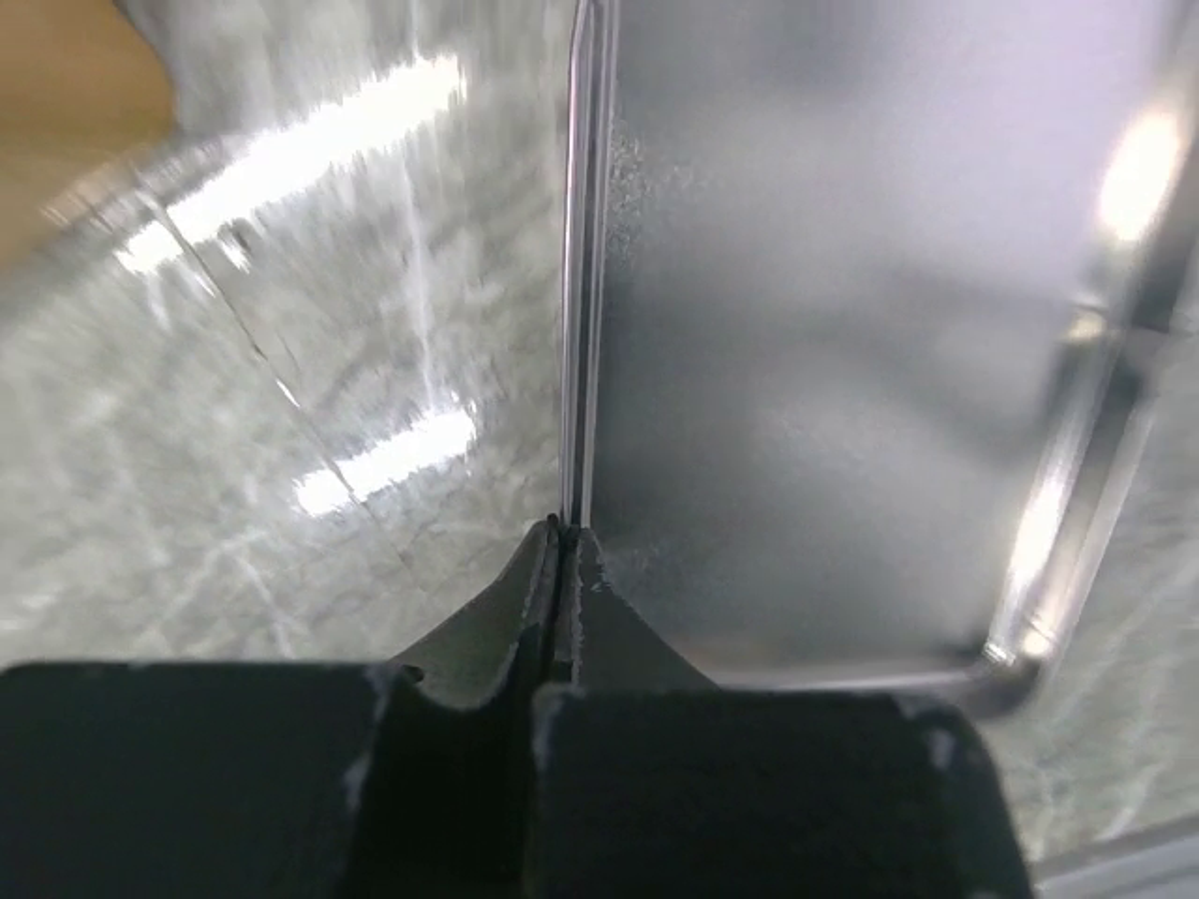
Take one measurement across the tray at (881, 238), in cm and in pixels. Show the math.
Real span ≈ 12.9 cm
Edge pixels: (566, 349), (1163, 358)
Span in the image = √((1163 − 566)² + (358 − 349)²) = 597 px
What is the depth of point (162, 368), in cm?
15.4
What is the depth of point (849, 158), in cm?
13.8
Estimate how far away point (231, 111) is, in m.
0.134
